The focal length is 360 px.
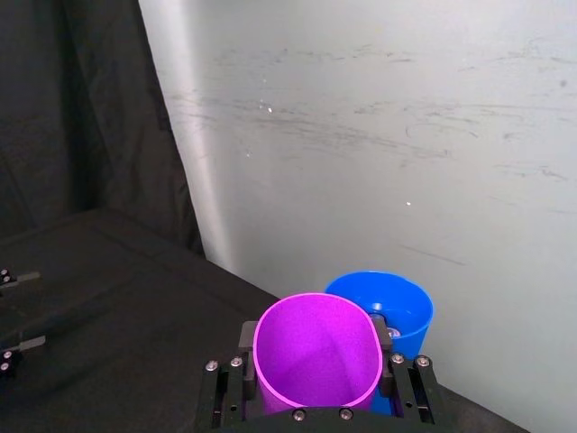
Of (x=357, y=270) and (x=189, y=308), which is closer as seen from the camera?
(x=189, y=308)

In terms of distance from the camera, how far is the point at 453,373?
0.72 meters

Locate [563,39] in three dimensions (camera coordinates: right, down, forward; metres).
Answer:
(0.325, -0.210, 0.416)

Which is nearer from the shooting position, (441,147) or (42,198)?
(441,147)

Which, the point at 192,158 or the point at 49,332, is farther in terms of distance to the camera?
the point at 192,158

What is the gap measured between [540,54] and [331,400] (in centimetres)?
48.8

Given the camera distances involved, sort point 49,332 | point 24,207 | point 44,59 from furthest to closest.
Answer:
point 24,207 → point 44,59 → point 49,332

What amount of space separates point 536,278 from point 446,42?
376 millimetres

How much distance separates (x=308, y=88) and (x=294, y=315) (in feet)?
1.92

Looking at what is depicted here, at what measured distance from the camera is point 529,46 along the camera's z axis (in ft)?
1.44

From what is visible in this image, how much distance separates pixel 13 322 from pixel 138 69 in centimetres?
57.6

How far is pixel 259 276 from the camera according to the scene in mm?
1050

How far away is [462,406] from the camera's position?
0.33 m

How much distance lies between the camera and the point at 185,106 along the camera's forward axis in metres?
0.95

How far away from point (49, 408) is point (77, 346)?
0.08 m

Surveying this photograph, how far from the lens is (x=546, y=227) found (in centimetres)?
50.3

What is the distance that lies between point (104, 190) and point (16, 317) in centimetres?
42.1

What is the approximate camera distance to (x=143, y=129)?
848 millimetres

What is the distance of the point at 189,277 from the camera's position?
54.3 cm

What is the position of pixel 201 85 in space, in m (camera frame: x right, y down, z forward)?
(-0.212, -0.324, 0.869)

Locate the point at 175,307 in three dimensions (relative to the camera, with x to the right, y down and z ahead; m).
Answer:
(-0.153, 0.123, 0.483)

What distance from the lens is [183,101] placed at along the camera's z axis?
942 mm

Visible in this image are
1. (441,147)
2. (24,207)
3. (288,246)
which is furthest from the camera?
(288,246)
